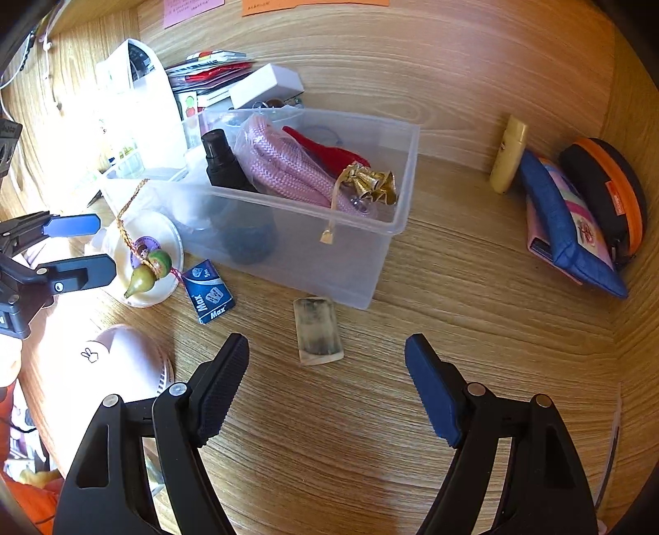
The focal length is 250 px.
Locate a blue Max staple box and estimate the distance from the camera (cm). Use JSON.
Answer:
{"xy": [207, 292], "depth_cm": 16.1}

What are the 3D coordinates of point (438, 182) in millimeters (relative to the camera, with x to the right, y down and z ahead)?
(131, -106, 263)

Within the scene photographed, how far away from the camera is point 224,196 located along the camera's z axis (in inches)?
4.62

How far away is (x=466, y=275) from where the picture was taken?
0.18 meters

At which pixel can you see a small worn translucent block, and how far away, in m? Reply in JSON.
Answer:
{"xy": [316, 331], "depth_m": 0.140}

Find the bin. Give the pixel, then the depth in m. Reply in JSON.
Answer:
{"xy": [370, 247], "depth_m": 0.113}

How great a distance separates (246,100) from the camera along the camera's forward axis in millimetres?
255

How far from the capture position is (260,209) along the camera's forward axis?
0.390ft

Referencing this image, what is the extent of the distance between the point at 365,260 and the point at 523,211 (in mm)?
260

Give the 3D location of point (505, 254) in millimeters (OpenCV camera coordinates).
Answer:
(165, -18, 191)

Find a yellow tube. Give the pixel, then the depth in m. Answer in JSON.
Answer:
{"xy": [509, 154], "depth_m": 0.214}

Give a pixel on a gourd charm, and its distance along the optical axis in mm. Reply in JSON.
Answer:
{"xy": [144, 276], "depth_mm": 131}

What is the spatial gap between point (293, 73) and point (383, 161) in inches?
7.55

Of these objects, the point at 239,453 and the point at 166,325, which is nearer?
the point at 239,453

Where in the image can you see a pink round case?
[127, 361]

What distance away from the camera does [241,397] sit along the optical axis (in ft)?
0.41

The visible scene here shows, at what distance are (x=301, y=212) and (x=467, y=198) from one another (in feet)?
0.73

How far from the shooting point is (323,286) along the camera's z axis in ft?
0.50

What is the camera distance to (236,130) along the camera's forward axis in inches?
10.27

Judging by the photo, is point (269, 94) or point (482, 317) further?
point (269, 94)

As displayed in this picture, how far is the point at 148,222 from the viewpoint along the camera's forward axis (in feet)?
0.46

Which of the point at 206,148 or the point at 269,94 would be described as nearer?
the point at 206,148

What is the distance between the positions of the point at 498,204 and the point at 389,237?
0.23m
